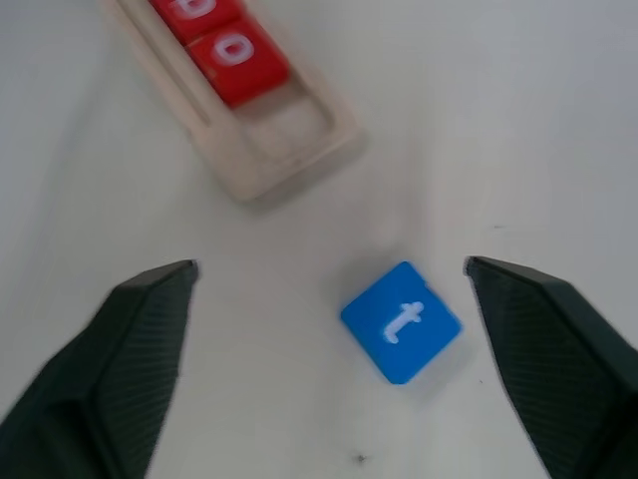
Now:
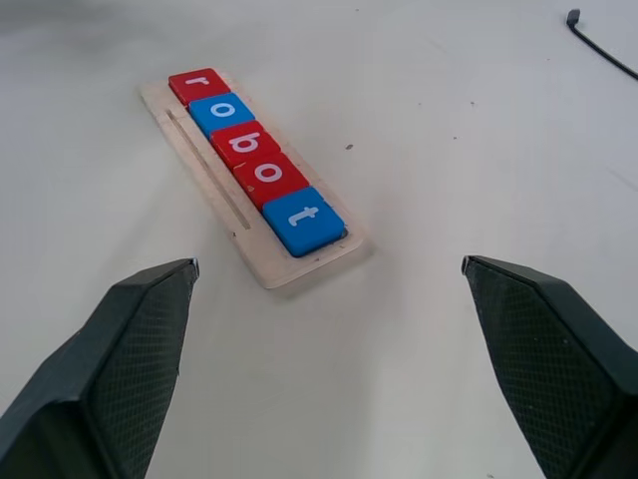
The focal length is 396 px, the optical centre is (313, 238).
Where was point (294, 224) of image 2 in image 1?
moved
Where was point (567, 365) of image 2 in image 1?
on the gripper
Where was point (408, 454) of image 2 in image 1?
[463, 438]
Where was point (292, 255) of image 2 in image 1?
moved
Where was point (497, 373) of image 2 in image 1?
on the gripper
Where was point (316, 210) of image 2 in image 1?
moved
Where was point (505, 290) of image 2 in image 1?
on the gripper
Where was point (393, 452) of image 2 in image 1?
[448, 435]
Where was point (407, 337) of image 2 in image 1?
[466, 307]
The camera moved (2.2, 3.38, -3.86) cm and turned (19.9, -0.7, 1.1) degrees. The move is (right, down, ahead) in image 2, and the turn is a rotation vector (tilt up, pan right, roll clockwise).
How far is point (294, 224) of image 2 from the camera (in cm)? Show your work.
Same point in image 1: it moved, so can't triangulate
Depth by eye ≈ 19.4 cm
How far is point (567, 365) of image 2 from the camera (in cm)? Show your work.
Same point in image 1: it moves with the camera, so can't triangulate
Depth by eye ≈ 6.5 cm
